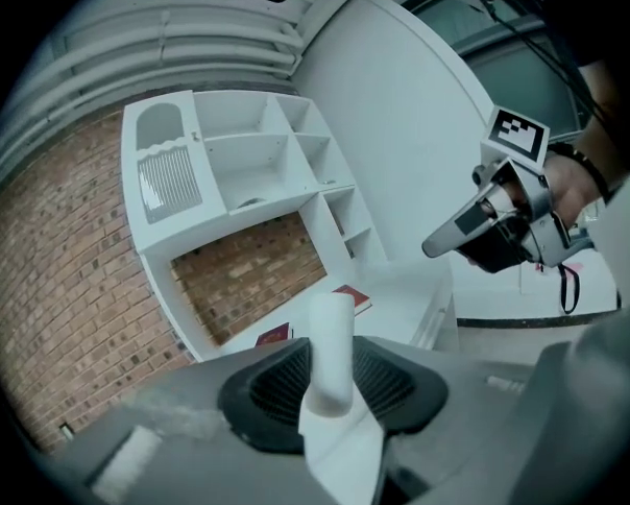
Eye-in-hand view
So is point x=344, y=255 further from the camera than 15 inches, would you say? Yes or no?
Yes
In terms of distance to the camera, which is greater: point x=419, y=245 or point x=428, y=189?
Point x=419, y=245
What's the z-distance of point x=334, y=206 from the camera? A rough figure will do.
Roughly 40 inches
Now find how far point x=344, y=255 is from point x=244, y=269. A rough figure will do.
Roughly 20 inches
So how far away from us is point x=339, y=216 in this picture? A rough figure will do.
Roughly 40 inches
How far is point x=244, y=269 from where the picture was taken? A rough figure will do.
Roughly 30 inches
